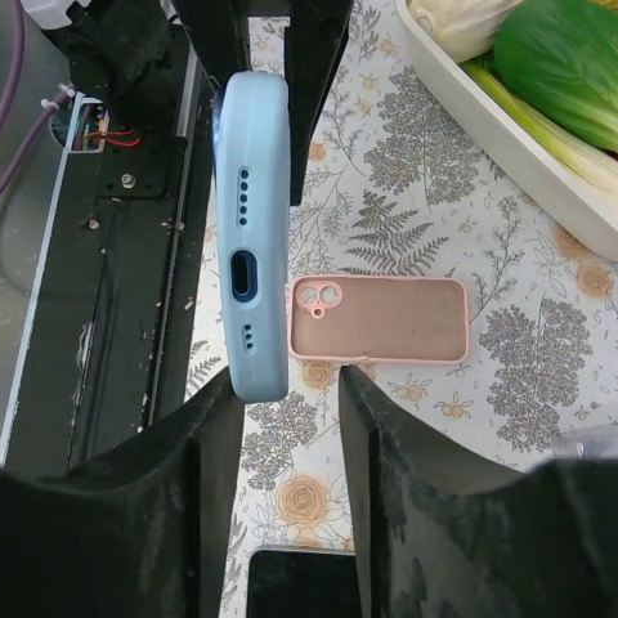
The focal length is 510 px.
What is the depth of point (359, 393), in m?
0.116
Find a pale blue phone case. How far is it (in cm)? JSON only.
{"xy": [252, 164], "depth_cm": 9.8}
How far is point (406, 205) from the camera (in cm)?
46.5
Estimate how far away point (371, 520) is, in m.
0.093
